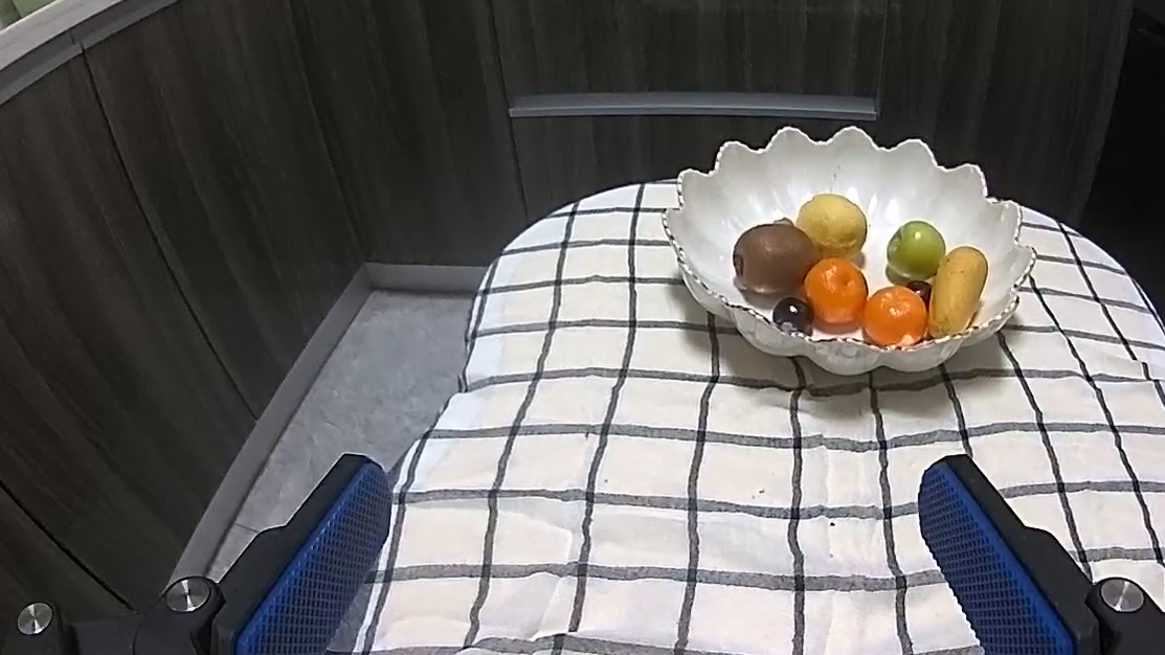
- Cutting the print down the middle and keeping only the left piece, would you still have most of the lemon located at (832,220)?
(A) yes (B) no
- B
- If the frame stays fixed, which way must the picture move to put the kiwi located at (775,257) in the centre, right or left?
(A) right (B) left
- B
